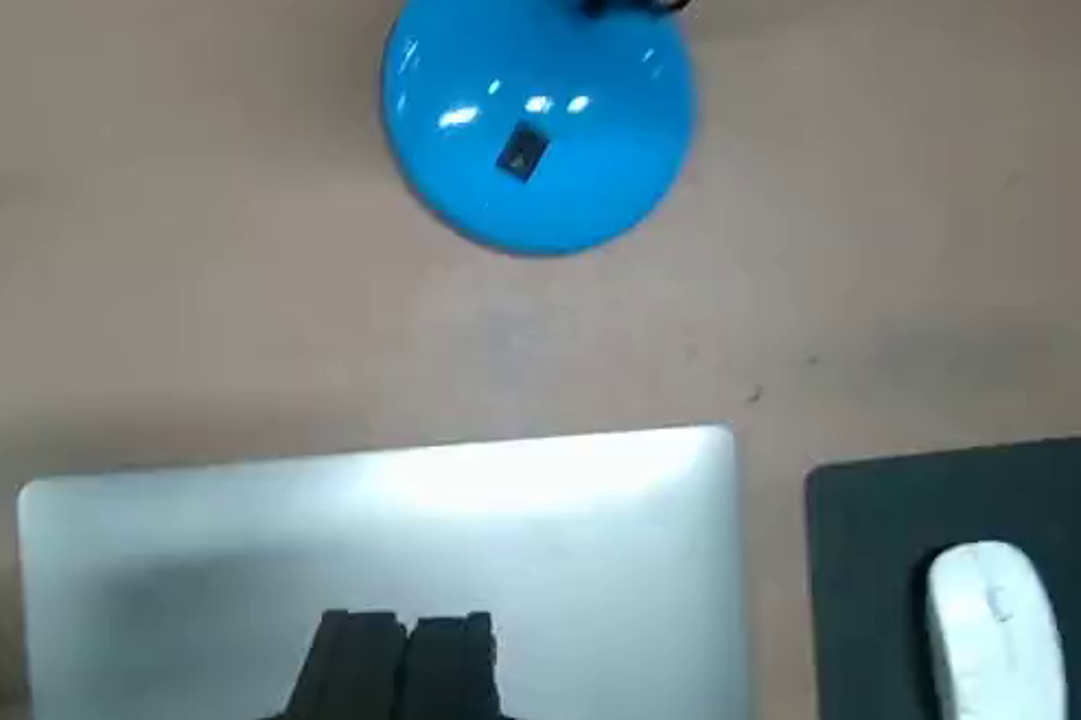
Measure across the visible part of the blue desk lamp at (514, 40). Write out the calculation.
Actual size ≈ 13.0 cm
Edges: (398, 23), (690, 66)
Apparent size = √((690 − 398)² + (66 − 23)²) = 295 px
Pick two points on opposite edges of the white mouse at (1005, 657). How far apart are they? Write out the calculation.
Actual size ≈ 6.0 cm
Edges: (933, 669), (1060, 648)
Apparent size = √((1060 − 933)² + (669 − 648)²) = 129 px
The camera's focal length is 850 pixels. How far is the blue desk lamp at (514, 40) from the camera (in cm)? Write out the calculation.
Depth = focal length × actual size ÷ apparent size = 850 × 13.0 ÷ 295 = 37.5 cm
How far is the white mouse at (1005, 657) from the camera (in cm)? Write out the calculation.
Depth = focal length × actual size ÷ apparent size = 850 × 6.0 ÷ 129 = 39.5 cm
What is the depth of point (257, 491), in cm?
35.3
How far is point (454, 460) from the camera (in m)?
0.367
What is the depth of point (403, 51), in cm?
35.5
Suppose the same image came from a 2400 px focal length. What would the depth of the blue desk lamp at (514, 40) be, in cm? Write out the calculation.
Depth = focal length × actual size ÷ apparent size = 2400 × 13.0 ÷ 295 = 105.8 cm
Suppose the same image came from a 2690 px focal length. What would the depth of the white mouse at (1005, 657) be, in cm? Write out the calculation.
Depth = focal length × actual size ÷ apparent size = 2690 × 6.0 ÷ 129 = 125.1 cm
